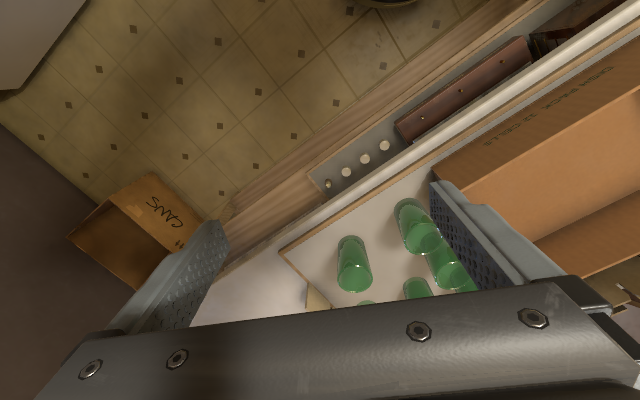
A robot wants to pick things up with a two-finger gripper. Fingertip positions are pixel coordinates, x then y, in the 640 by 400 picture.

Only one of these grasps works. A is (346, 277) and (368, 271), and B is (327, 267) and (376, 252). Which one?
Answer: B

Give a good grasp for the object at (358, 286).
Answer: [[330, 267], [377, 263]]

